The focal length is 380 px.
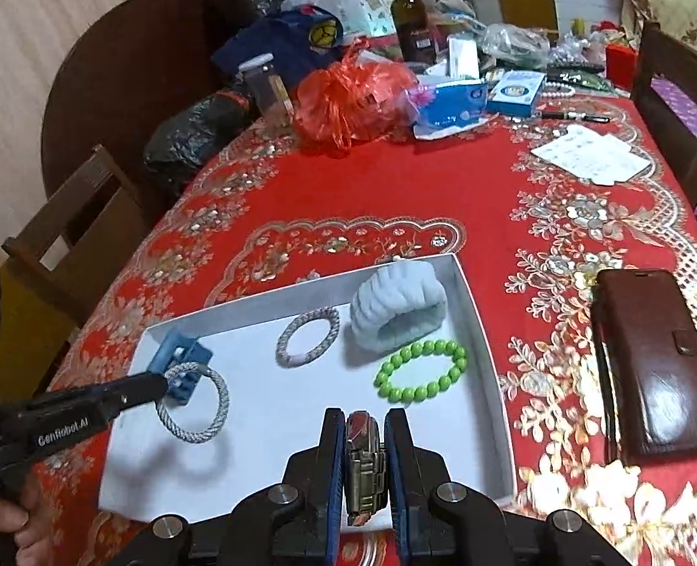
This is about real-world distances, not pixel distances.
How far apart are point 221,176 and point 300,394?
54.7 centimetres

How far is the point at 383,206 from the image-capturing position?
1.481 ft

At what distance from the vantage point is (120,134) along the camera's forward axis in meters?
0.95

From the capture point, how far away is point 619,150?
0.41 metres

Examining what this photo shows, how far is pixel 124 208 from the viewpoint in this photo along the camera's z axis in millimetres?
889

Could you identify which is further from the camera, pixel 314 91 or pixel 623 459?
pixel 314 91

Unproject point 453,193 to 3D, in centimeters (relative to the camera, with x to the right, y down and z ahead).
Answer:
(12.4, -10.9, 43.1)

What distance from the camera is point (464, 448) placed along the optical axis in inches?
8.99

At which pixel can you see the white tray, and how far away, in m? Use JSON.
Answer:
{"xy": [478, 331], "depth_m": 0.259}

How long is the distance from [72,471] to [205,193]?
525mm

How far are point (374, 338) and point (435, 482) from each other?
209 mm

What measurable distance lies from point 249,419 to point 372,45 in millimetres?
816

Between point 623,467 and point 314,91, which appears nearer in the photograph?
point 623,467

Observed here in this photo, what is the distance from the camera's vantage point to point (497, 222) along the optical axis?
14.76 inches

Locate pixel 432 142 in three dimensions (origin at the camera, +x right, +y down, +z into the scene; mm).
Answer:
(126, -218, 539)

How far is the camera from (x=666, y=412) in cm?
17.5

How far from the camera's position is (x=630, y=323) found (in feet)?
0.75
